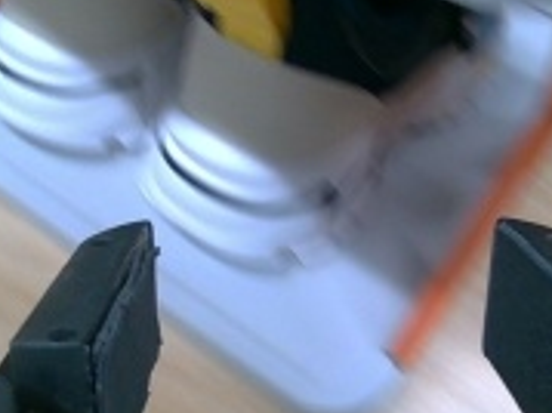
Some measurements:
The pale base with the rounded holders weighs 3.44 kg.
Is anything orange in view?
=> Yes, there is an orange strip on the right side.
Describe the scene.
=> A blurry close-up shows two rounded white or grey holders on a pale base, with something yellow and something black behind the rims. An orange strip runs along the right, and a light wood-like surface is underneath. Dark gripper fingers show at the left and right edges.
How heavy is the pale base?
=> The pale base weighs 3.44 kg.
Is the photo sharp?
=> No, much of the photo is blurred.
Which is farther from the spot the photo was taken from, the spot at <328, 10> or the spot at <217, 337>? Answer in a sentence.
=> Of the spot at <328, 10> and the spot at <217, 337>, the more distant from the viewpoint is the spot at <217, 337>.
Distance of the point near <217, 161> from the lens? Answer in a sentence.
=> The point near <217, 161> sits 234 mm from the camera.
